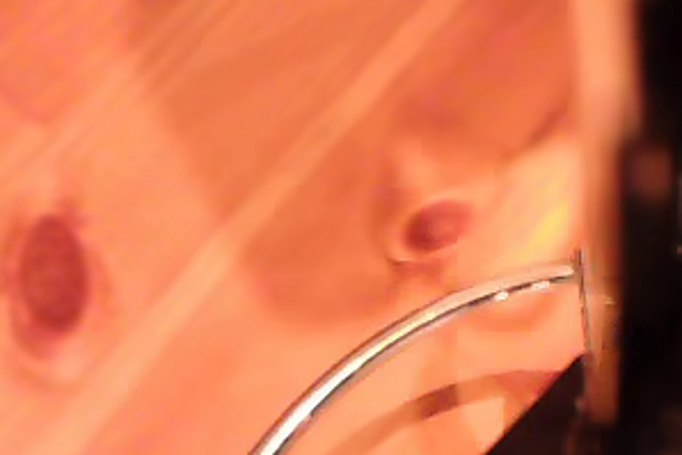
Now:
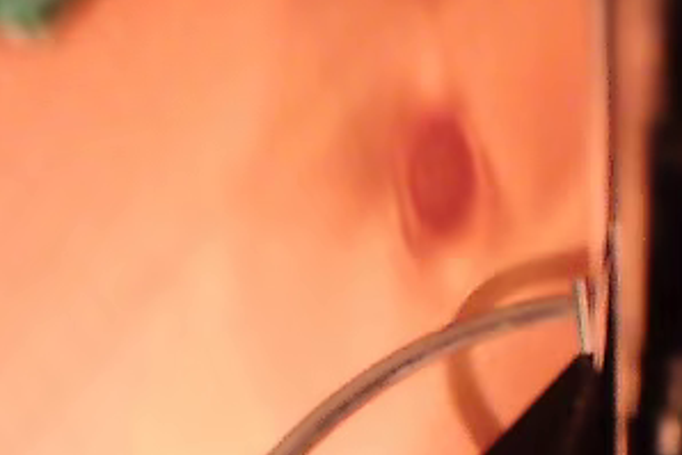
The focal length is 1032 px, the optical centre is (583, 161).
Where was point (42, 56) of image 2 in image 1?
out of view
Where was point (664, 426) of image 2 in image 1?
on the gripper
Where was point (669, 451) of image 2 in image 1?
on the gripper
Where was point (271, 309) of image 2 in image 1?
out of view
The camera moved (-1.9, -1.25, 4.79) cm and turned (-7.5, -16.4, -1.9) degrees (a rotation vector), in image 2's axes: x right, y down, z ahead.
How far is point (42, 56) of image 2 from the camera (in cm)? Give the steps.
In image 1: out of view, so can't triangulate
Estimated depth ~ 23.1 cm
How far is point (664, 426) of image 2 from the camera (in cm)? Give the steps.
In image 1: it moves with the camera, so can't triangulate
Estimated depth ~ 10.9 cm
